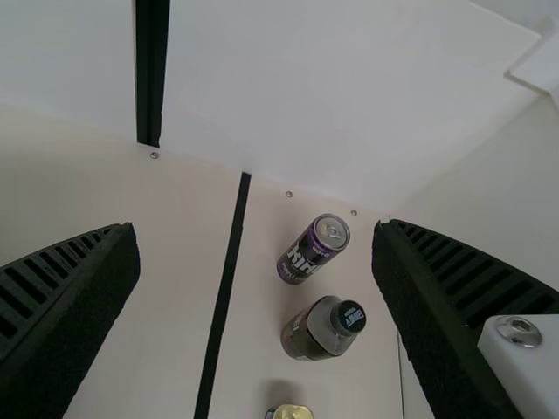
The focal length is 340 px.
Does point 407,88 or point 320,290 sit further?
point 320,290

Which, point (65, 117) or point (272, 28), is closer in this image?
point (272, 28)

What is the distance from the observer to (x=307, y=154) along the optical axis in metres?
0.600

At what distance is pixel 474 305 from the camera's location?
0.073m

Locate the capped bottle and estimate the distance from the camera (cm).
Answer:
(317, 332), 42.2 cm

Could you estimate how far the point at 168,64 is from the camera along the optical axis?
47.1 centimetres

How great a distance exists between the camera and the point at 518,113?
47.5cm

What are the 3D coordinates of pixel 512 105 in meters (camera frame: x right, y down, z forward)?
(0.321, -0.143, 0.468)

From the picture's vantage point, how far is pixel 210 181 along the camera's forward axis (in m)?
0.622

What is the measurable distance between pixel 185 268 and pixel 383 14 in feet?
1.426

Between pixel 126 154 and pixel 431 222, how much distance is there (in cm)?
54.6

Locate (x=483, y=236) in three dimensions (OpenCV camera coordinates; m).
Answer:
(0.294, 0.039, 0.492)

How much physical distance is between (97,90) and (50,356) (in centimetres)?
55.3

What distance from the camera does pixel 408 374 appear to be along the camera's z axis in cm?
55.5

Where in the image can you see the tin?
(290, 412)

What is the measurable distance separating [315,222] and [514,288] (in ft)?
1.298

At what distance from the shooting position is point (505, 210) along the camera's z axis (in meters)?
0.466

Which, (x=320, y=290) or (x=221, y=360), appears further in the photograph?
(x=320, y=290)

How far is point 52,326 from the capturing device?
0.225 feet

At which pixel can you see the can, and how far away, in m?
(307, 254), 0.485 m
